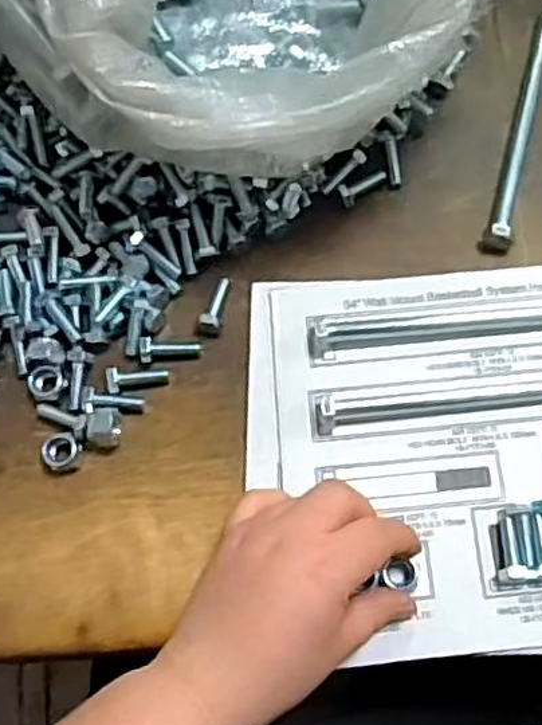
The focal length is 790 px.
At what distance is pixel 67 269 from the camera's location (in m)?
0.437

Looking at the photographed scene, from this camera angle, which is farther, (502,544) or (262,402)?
(262,402)

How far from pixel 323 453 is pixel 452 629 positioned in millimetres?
103

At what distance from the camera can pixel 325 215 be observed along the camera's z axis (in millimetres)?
441

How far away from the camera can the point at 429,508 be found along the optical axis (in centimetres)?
37.1

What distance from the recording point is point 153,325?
1.384 ft

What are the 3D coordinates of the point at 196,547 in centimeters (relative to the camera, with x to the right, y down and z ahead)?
(-3.5, 9.0, 38.4)

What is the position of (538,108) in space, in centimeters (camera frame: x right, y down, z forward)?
(15.5, -14.5, 45.3)

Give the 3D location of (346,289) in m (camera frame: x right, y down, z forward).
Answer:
(0.041, -0.038, 0.418)

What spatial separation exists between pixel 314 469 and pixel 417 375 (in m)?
0.071

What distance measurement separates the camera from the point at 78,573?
0.386 metres

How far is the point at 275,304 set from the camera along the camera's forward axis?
1.367 ft

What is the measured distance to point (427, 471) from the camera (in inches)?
14.79

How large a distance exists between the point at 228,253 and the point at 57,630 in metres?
0.209

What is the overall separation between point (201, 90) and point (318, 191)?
0.103m

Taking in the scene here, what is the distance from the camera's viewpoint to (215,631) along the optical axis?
0.304 metres

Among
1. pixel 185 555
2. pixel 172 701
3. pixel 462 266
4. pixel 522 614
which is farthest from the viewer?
pixel 462 266

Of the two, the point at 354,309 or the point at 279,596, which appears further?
the point at 354,309

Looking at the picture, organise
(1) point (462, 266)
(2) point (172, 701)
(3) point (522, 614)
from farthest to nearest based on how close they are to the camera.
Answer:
(1) point (462, 266) > (3) point (522, 614) > (2) point (172, 701)

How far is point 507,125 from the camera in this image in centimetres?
44.7

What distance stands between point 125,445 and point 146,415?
0.018 m

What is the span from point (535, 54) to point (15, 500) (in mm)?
380
